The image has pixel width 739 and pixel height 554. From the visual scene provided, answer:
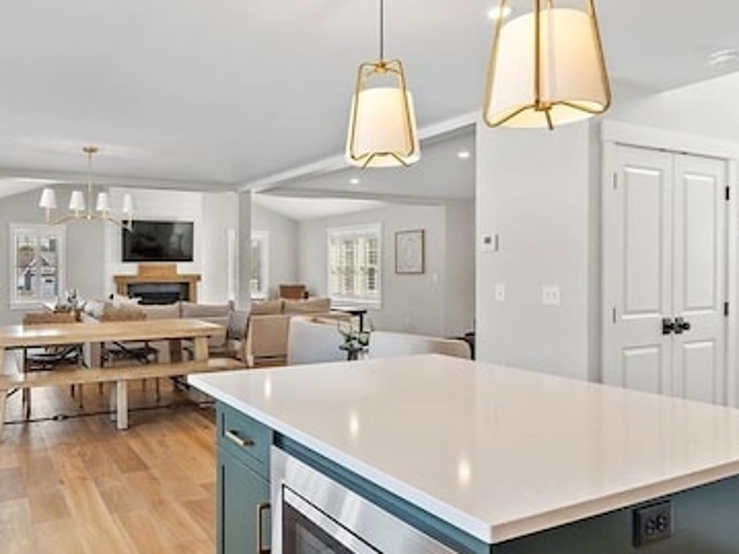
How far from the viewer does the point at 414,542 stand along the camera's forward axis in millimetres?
1162

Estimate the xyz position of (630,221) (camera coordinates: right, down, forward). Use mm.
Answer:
(1458, -320, 3803)

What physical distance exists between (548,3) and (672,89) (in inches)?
107

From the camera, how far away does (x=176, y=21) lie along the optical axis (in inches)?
105

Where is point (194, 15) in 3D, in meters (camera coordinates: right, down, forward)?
(-0.77, -1.15, 2.61)

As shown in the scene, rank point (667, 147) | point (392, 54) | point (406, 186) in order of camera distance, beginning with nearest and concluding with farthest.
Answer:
1. point (392, 54)
2. point (667, 147)
3. point (406, 186)

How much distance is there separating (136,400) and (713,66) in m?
4.98

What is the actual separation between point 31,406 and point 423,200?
679cm

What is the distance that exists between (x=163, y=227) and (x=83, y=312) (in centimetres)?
426

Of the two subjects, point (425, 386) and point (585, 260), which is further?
point (585, 260)

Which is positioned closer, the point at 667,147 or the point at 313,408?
the point at 313,408

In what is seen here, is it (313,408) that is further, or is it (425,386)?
(425,386)

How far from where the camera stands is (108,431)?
178 inches

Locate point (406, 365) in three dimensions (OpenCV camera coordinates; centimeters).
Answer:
(13, 35, 248)

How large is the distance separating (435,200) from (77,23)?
8022 millimetres

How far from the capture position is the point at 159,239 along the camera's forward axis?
10582 millimetres

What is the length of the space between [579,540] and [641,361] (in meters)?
2.91

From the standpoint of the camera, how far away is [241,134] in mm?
5076

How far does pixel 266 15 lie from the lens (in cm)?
265

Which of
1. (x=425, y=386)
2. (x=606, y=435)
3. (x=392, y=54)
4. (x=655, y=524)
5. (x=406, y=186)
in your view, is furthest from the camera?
(x=406, y=186)

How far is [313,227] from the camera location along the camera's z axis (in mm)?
12816

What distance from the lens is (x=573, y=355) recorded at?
3702 mm

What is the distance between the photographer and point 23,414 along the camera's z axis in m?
4.91
